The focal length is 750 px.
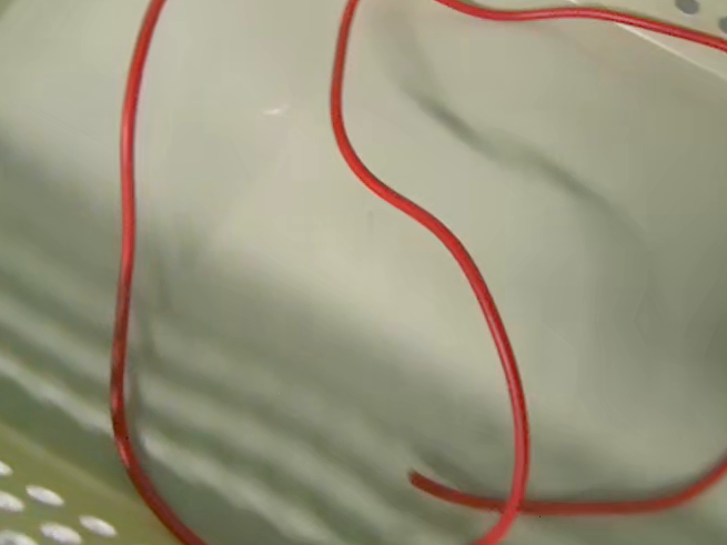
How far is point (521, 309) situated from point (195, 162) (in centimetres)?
10.7

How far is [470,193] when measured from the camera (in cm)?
22.7

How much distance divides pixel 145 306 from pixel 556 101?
0.13 metres

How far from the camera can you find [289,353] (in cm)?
22.3

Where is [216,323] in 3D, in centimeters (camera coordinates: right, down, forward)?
(-3.8, 1.3, 22.8)

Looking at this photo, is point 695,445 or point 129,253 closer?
point 695,445

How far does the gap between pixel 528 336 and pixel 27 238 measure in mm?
147

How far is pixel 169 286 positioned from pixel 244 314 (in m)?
0.02

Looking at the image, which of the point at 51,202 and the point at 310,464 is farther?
the point at 51,202

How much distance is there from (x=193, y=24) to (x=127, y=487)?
13.1 centimetres

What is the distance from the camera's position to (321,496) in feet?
0.69

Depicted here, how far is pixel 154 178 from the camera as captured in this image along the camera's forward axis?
0.794 ft

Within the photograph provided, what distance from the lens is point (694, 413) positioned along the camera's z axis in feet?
0.67

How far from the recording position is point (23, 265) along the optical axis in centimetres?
24.0

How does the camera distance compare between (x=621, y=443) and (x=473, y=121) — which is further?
(x=473, y=121)

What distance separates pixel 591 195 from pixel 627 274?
2.6cm

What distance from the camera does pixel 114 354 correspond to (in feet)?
0.75

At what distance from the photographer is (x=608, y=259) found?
0.22 metres

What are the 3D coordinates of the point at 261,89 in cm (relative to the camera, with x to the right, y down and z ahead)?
(-2.9, -5.5, 24.5)

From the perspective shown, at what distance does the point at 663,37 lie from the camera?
227mm

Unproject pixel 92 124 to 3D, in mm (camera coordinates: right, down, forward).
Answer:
(-79, -43, 249)
